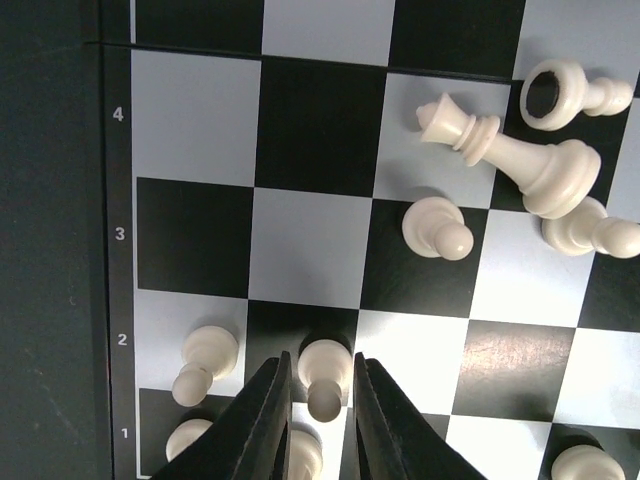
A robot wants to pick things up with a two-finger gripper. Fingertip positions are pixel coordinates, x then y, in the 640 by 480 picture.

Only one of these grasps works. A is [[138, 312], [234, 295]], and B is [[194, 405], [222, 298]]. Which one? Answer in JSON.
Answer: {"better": "B", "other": "misses"}

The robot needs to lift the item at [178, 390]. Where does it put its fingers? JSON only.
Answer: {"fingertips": [[196, 414], [226, 289]]}

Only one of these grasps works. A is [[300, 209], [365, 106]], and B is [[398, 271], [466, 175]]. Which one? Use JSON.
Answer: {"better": "B", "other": "misses"}

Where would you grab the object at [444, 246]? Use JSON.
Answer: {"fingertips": [[378, 190], [481, 261]]}

